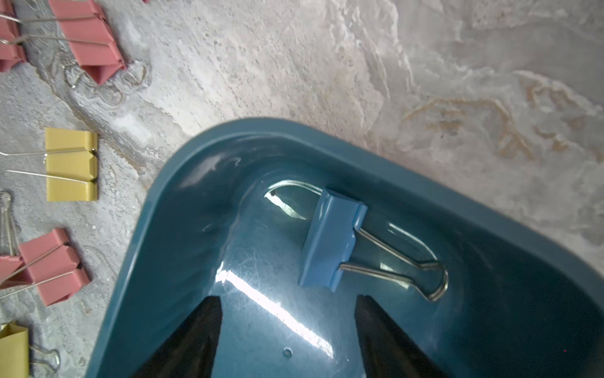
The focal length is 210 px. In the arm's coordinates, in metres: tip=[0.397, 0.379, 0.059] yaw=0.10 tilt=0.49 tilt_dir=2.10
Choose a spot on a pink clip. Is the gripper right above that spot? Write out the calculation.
Pink clip: pixel (99, 59)
Spot straight below the gripper: (302, 276)
Error right in the image: about -0.138 m
Error up in the image: about 0.128 m
Image right, in the arm's axes = (cos(yaw), sin(yaw)) = (cos(0.10), sin(0.10)) = (0.995, 0.100)
Image up, in the arm's axes = (-sin(yaw), cos(yaw)) = (-0.100, 0.995)
Move = error right * image right + error up * image up = -0.138 * (0.995, 0.100) + 0.128 * (-0.100, 0.995) = (-0.150, 0.114) m
New position = tip + move = (0.397, 0.379) + (-0.150, 0.114) = (0.247, 0.493) m
Length of the move = sqrt((-0.150)^2 + 0.114^2) = 0.188 m
Lined up (within 0.02 m)? 0.188 >= 0.02, so no
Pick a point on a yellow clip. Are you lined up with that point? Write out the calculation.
Yellow clip: pixel (76, 166)
Spot straight below the gripper: (302, 276)
Error right in the image: about -0.167 m
Error up in the image: about 0.062 m
Image right, in the arm's axes = (cos(yaw), sin(yaw)) = (cos(0.10), sin(0.10)) = (0.995, 0.100)
Image up, in the arm's axes = (-sin(yaw), cos(yaw)) = (-0.100, 0.995)
Move = error right * image right + error up * image up = -0.167 * (0.995, 0.100) + 0.062 * (-0.100, 0.995) = (-0.172, 0.045) m
New position = tip + move = (0.397, 0.379) + (-0.172, 0.045) = (0.225, 0.424) m
Length of the move = sqrt((-0.172)^2 + 0.045^2) = 0.178 m
Lined up (within 0.02 m)? 0.178 >= 0.02, so no
